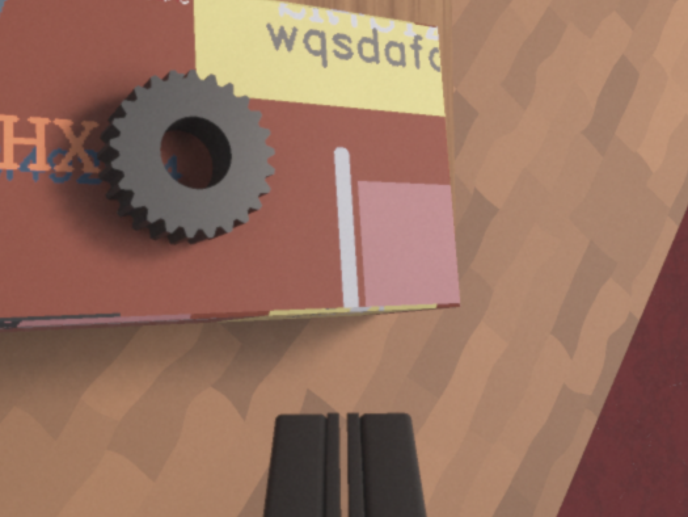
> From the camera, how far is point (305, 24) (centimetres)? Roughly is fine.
16 centimetres
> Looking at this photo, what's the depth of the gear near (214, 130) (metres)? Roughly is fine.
0.14 metres
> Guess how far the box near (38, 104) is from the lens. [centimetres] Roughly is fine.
13 centimetres
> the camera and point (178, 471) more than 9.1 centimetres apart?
Yes
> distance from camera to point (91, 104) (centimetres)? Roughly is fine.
13 centimetres
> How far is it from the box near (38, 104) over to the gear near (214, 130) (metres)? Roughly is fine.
0.03 metres
